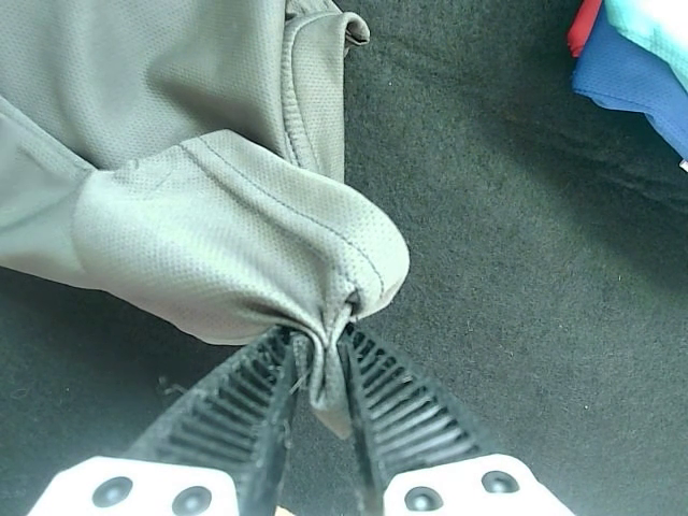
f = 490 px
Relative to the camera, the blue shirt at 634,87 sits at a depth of 17.6 cm.
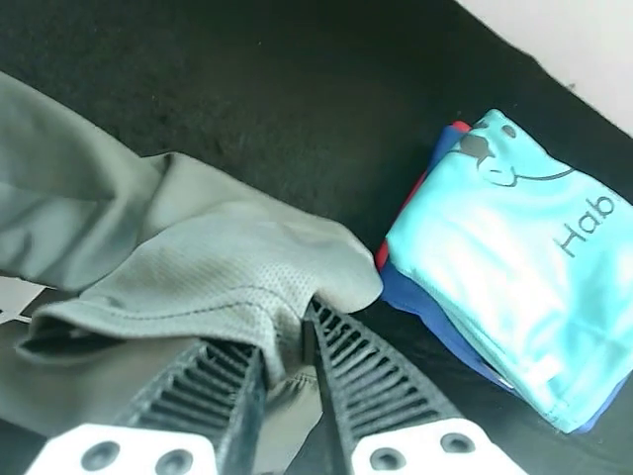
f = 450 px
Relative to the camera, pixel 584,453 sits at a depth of 33.8 cm.
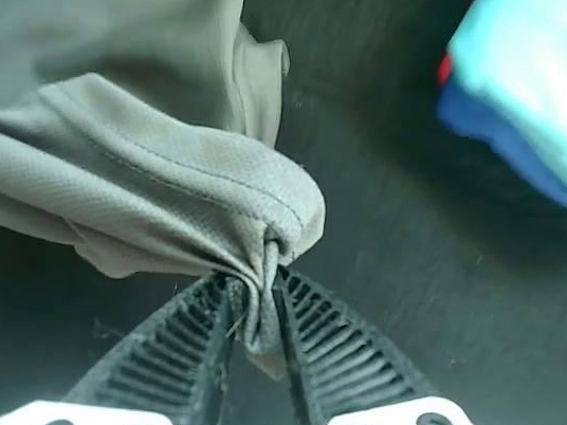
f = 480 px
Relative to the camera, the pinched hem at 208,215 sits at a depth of 12.5 cm.
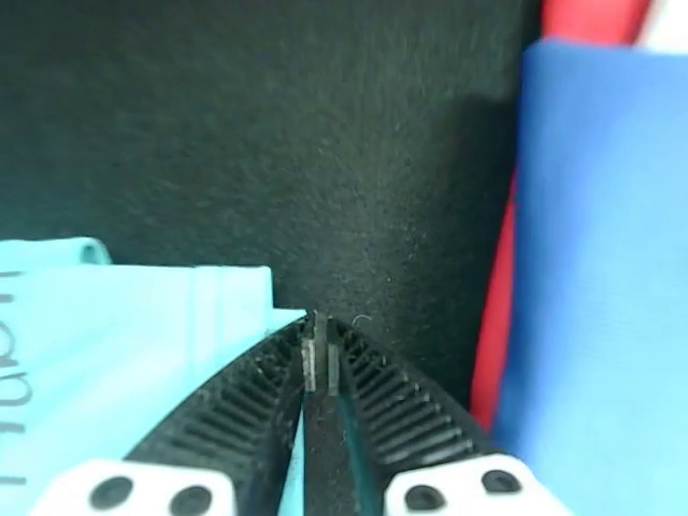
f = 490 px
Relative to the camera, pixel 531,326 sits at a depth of 10.6 cm.
